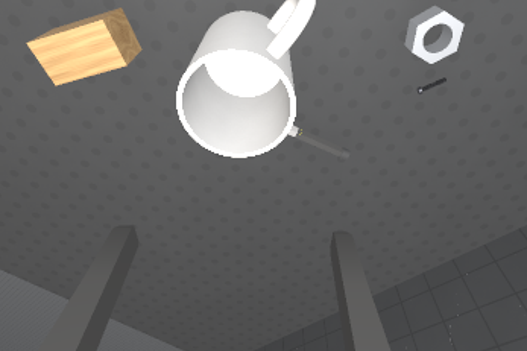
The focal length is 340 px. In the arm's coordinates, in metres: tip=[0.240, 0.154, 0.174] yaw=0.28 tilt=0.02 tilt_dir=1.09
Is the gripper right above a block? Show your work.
Block: at (87, 47)
Where the gripper would land: (255, 49)
Gap right in the image ≈ -0.110 m
Gap up in the image ≈ 0.007 m
Image right, in the arm's axes = (cos(yaw), sin(yaw)) = (cos(0.28), sin(0.28)) = (0.961, 0.276)
Image up, in the arm's axes = (-sin(yaw), cos(yaw)) = (-0.276, 0.961)
Move = gap right × image right + gap up × image up = -0.110 × (0.961, 0.276) + 0.007 × (-0.276, 0.961) = (-0.108, -0.024) m
Goal = tip + move = (0.240, 0.154) + (-0.108, -0.024) = (0.132, 0.130) m
Length of the move = √((-0.108)² + (-0.024)²) = 0.111 m
Lined up (within 0.02 m)? 0.111 ≥ 0.02, so no
